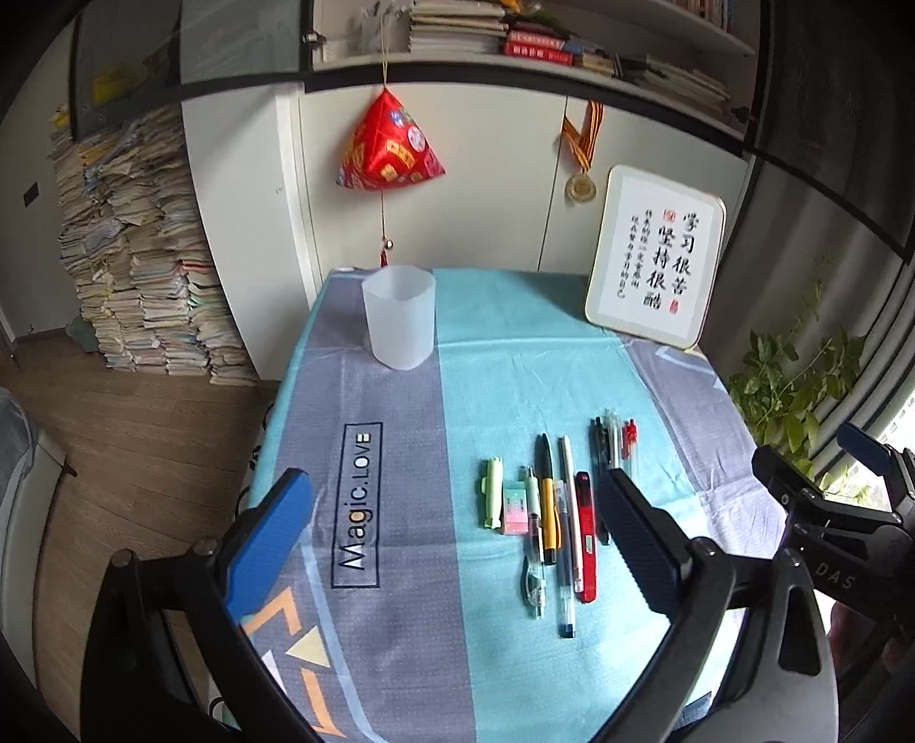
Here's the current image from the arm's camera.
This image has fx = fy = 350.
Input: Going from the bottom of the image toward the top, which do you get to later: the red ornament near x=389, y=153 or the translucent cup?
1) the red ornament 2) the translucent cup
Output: 1)
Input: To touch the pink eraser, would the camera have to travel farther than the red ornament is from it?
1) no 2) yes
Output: 1)
